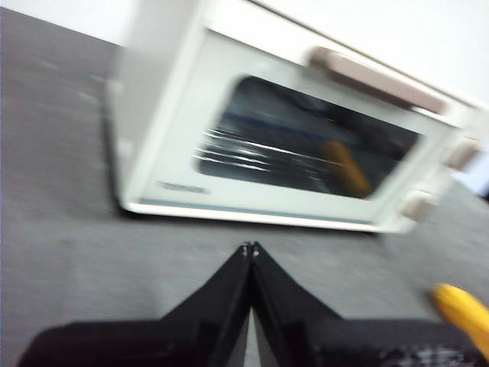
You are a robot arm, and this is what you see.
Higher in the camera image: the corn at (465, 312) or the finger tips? The finger tips.
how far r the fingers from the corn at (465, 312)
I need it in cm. About 36 cm.
